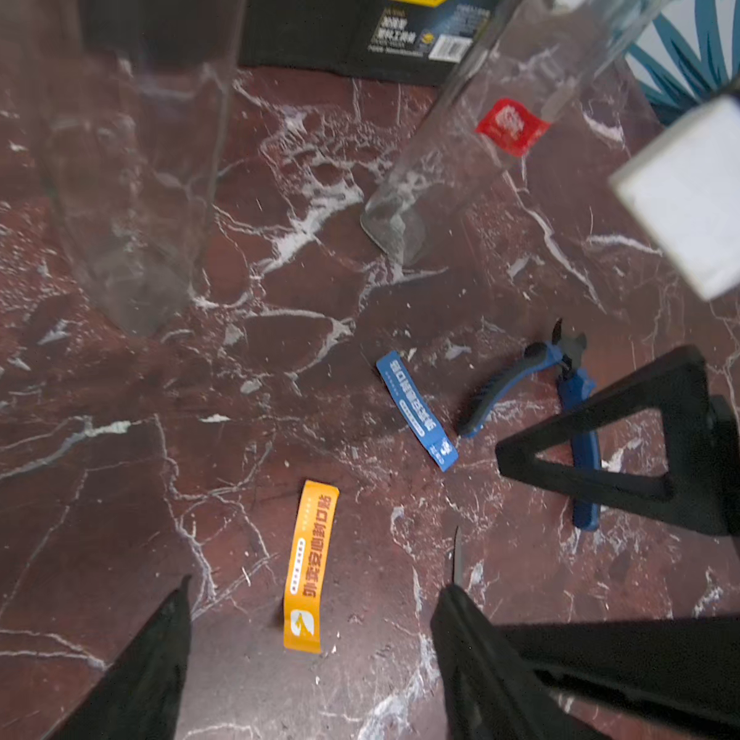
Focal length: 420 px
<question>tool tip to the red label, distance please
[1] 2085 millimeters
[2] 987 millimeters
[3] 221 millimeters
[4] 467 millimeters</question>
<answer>[3]</answer>
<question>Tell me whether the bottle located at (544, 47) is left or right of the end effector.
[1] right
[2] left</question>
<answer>[1]</answer>
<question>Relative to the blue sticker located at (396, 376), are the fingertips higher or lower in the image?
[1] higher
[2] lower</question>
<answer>[2]</answer>
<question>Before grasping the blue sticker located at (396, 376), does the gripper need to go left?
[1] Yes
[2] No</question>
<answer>[2]</answer>
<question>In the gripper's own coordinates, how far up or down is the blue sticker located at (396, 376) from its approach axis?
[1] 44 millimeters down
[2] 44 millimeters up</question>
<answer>[1]</answer>
